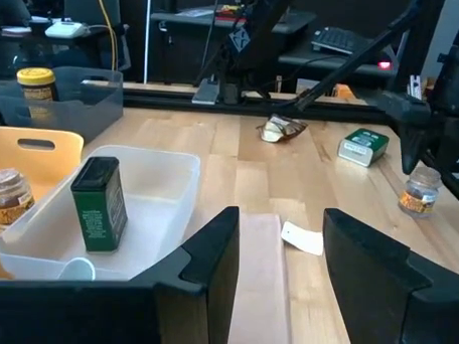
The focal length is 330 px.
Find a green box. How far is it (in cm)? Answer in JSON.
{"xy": [96, 187], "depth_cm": 29.4}
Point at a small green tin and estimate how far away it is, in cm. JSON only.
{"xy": [362, 147], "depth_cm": 54.1}
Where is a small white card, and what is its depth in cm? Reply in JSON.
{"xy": [306, 239], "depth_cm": 37.8}
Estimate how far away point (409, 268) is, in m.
0.065
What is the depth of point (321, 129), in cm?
67.1
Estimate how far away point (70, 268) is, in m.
0.224
